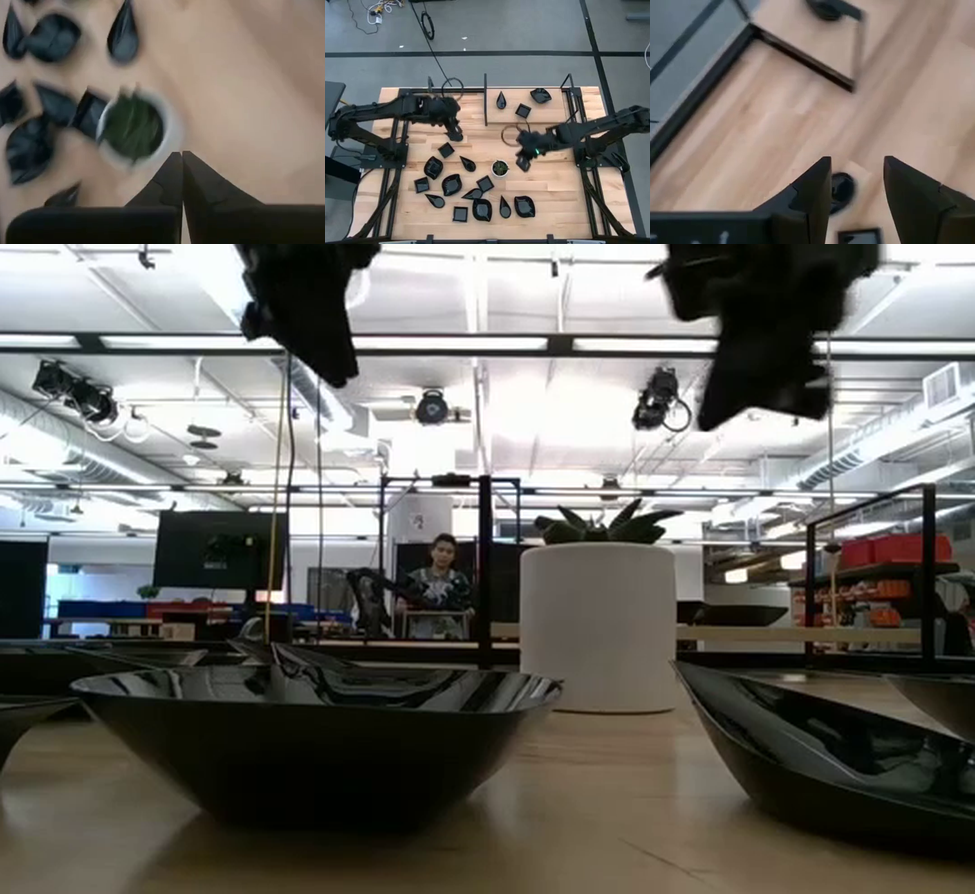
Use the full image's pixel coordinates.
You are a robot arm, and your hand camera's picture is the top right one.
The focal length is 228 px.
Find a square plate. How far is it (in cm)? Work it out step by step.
Position in the image: (857, 241)
Edges: (838, 240), (881, 240)
Apparent size = 881 − 838 = 43 px
Real size ≈ 5.8 cm
Depth = focal length × real size ÷ apparent size = 228 × 5.8 ÷ 43 = 30.8 cm
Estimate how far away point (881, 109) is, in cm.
35.8
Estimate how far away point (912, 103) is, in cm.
35.8
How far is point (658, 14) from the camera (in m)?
1.430
